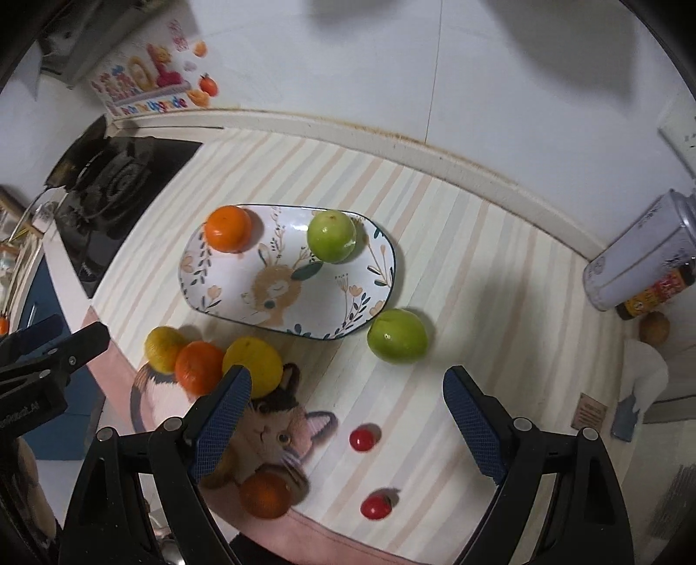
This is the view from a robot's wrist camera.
**Question:** Estimate the distance from the camera to the spot at column 178, row 242. Use millimetres. Answer in JSON.
**Answer:** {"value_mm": 358}

**Question:** The spot at column 388, row 342 is less than 110 millimetres from camera, true? Answer in JSON.
**Answer:** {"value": false}

**Question:** From this vantage point, how far off is the spot at column 503, row 119 in millimetres? Answer in JSON.
**Answer:** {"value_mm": 225}

